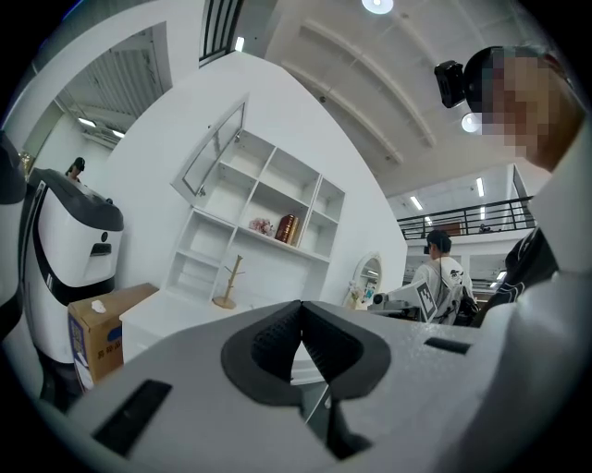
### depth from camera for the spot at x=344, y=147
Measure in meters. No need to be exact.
1.59 m

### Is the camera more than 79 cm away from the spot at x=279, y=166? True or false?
True

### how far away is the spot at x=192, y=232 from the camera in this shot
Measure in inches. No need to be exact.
30 in

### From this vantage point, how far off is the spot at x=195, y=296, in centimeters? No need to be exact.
70 cm

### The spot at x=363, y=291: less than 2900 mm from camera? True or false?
True

